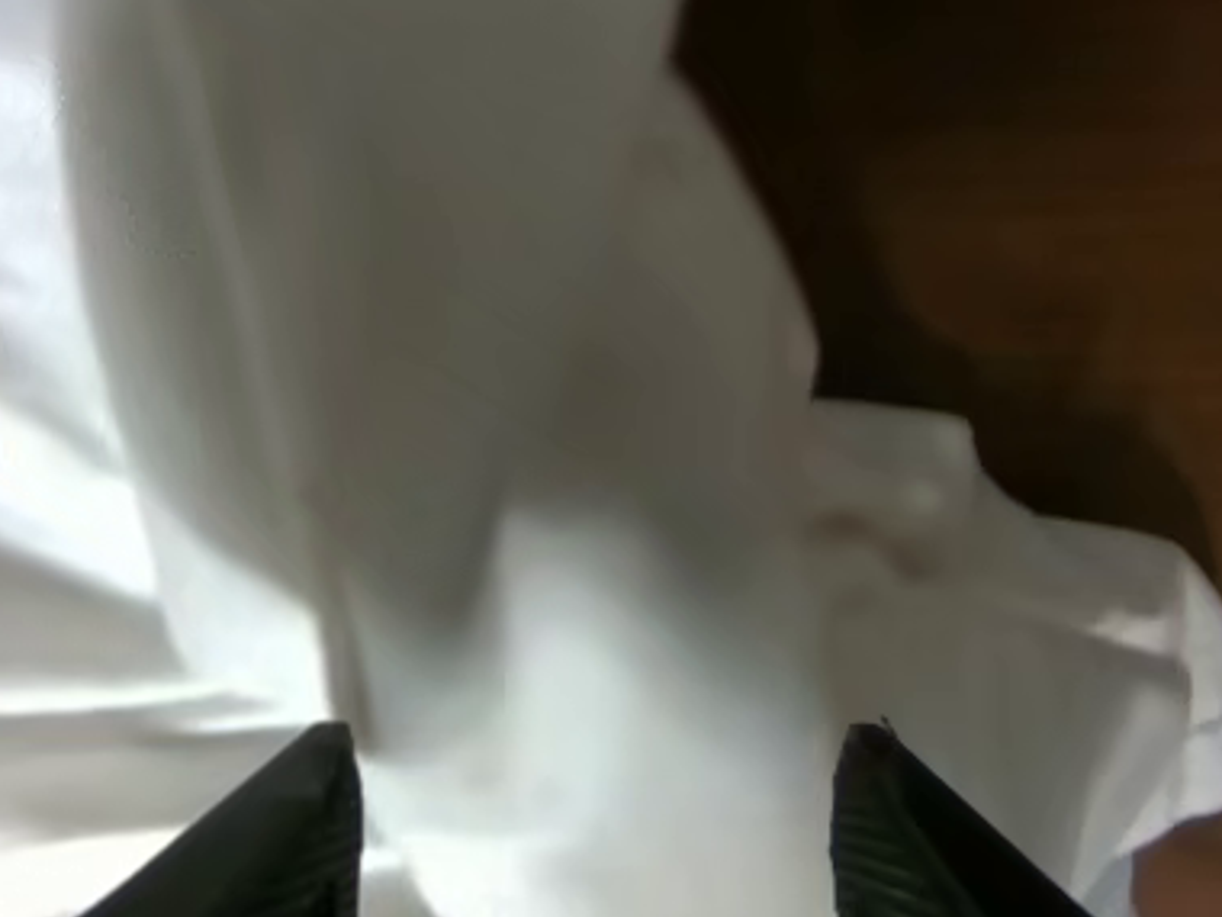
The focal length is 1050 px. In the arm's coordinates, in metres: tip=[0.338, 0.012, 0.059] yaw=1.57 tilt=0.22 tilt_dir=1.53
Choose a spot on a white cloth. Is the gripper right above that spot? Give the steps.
White cloth: pixel (438, 490)
Where the gripper would land: (543, 624)
Gap right in the image ~ -0.010 m
Gap up in the image ~ 0.014 m
Image right, in the arm's axes = (cos(yaw), sin(yaw)) = (cos(1.57), sin(1.57)) = (0.001, 1.000)
Image up, in the arm's axes = (-sin(yaw), cos(yaw)) = (-1.000, 0.001)
Move = gap right * image right + gap up * image up = -0.010 * (0.001, 1.000) + 0.014 * (-1.000, 0.001) = (-0.014, -0.010) m
New position = tip + move = (0.338, 0.012) + (-0.014, -0.010) = (0.324, 0.002) m
Length of the move = sqrt((-0.014)**2 + (-0.010)**2) = 0.017 m
Lined up (within 0.02 m)? 0.017 < 0.02, so yes
